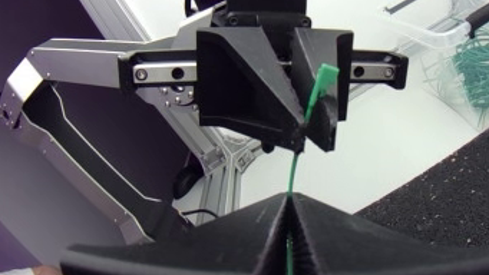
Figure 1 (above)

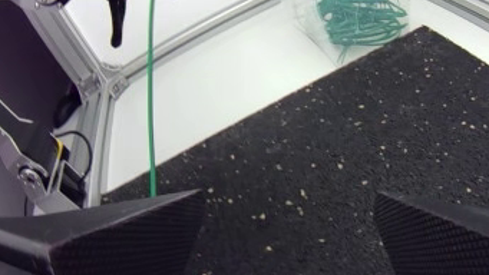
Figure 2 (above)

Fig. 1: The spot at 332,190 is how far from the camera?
Around 0.512m.
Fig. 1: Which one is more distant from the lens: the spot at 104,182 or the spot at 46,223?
The spot at 46,223 is the more distant one.
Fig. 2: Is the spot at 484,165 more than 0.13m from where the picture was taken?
Yes
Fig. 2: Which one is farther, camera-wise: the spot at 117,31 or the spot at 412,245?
Probably the spot at 117,31.
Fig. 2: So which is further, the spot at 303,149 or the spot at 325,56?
The farther one is the spot at 325,56.
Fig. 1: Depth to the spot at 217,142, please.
The camera is 0.773m from the spot at 217,142.
